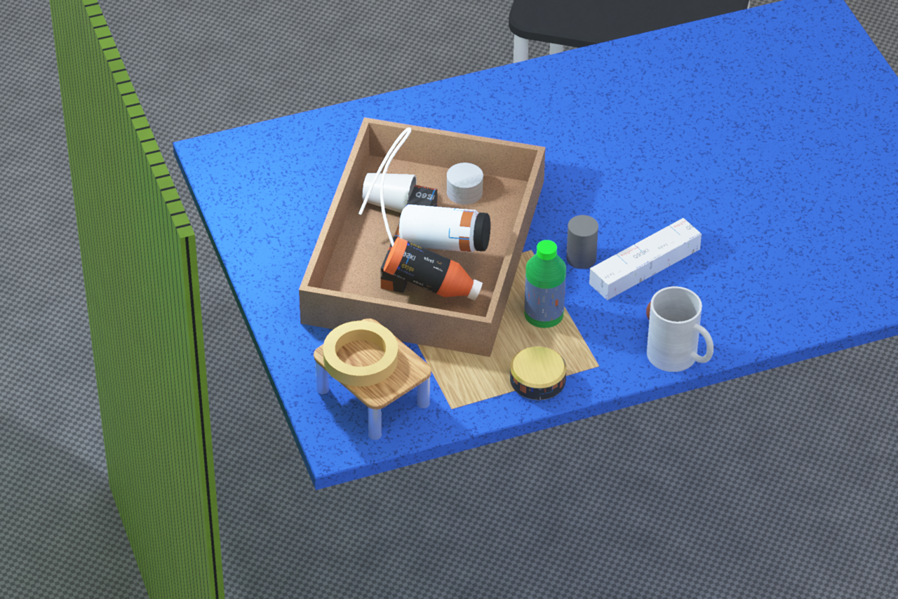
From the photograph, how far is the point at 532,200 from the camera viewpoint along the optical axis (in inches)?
176.52

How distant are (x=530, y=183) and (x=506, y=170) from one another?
0.110m

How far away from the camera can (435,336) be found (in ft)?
14.119

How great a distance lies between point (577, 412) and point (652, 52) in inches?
32.47

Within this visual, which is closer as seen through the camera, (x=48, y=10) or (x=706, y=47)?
(x=706, y=47)

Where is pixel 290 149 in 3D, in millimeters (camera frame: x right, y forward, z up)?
(-260, 4627, 246)

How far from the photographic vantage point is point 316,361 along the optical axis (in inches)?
165.38

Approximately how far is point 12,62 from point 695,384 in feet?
7.371

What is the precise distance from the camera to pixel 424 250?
14.211 feet

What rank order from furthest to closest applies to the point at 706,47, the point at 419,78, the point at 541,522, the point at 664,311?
1. the point at 419,78
2. the point at 541,522
3. the point at 706,47
4. the point at 664,311

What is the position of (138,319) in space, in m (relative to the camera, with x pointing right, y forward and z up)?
(-0.469, 4.264, -0.030)

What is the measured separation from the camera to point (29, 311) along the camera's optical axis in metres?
5.503

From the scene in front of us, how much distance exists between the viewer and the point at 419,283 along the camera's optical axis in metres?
4.331

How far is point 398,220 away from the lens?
450.8 cm

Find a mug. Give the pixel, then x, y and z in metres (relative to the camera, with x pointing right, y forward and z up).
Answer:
[676, 330], at (0.341, 4.223, -0.046)

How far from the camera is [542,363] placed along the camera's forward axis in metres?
4.251

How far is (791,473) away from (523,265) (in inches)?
39.78

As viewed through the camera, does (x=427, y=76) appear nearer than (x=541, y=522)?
No
